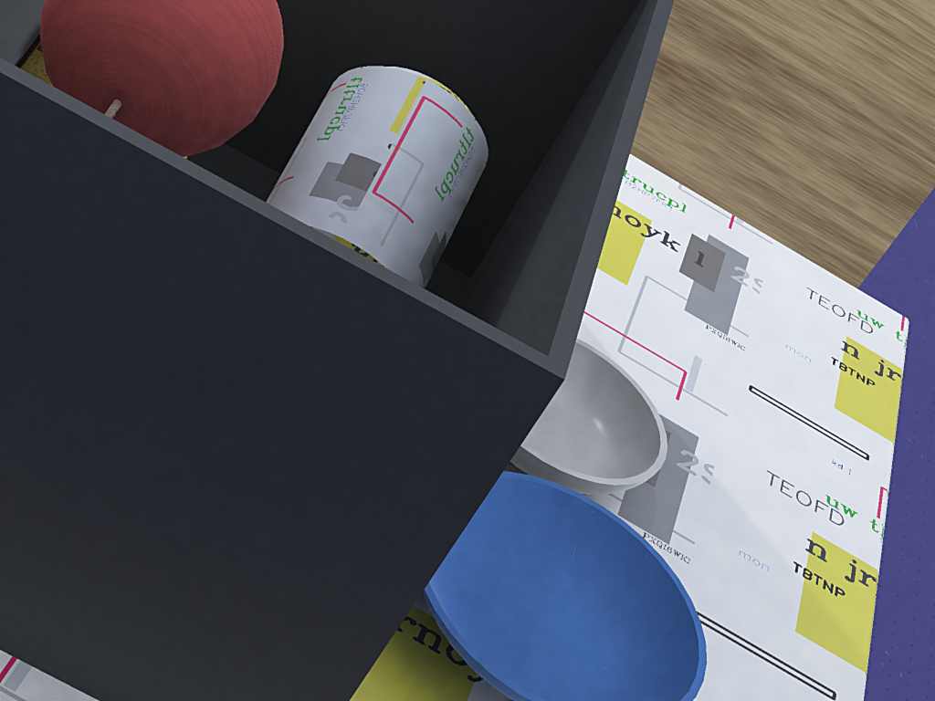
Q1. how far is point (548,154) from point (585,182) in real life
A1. 0.172 m

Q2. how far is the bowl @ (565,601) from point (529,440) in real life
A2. 0.081 m

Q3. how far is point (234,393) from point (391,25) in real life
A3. 0.297 m

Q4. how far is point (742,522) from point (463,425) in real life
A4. 0.312 m

